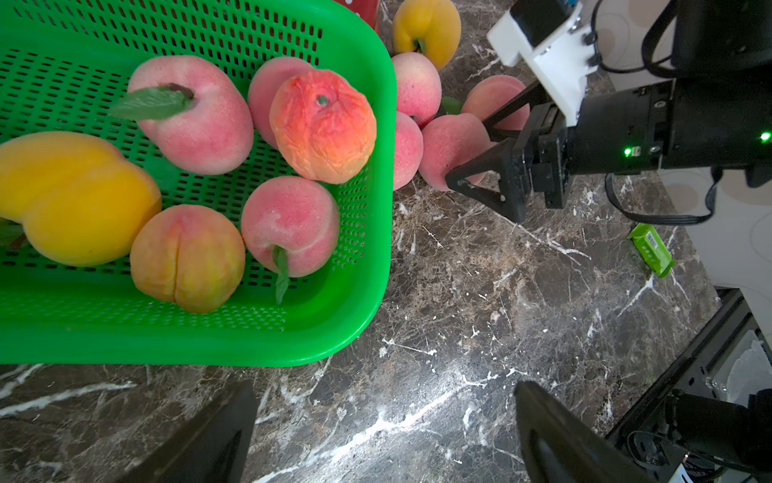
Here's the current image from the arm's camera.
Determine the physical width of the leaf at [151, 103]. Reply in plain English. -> In reality, the leaf at [151, 103] is 2.0 cm wide.
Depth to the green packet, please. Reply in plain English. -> From the lens, the green packet is about 42.8 cm away.
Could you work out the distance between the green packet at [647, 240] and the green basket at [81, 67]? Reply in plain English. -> The Euclidean distance from the green packet at [647, 240] to the green basket at [81, 67] measures 73.0 cm.
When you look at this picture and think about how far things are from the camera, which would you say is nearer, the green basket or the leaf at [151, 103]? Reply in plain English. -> Checking the green basket against the leaf at [151, 103], the one with less depth is the leaf.
